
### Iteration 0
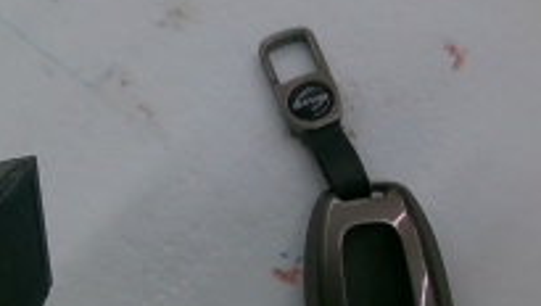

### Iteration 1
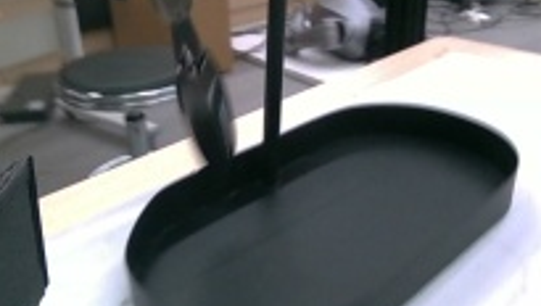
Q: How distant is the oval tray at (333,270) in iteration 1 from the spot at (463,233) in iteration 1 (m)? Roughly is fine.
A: Around 0.08 metres
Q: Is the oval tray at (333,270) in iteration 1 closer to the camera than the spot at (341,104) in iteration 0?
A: No
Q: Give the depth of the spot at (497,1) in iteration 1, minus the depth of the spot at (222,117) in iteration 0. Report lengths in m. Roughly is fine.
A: 3.46 metres
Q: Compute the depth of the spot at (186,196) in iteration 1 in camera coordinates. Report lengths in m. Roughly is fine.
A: Around 0.38 metres
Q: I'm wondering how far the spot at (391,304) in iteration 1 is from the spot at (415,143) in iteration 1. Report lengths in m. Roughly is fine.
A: Around 0.21 metres
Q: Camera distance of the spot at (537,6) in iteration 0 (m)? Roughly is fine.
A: Around 0.21 metres
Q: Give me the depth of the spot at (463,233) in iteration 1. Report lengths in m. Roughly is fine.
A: Around 0.34 metres
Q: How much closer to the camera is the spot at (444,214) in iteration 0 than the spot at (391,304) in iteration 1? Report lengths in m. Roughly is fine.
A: 0.11 metres
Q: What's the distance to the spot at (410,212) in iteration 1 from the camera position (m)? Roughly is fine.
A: Around 0.39 metres
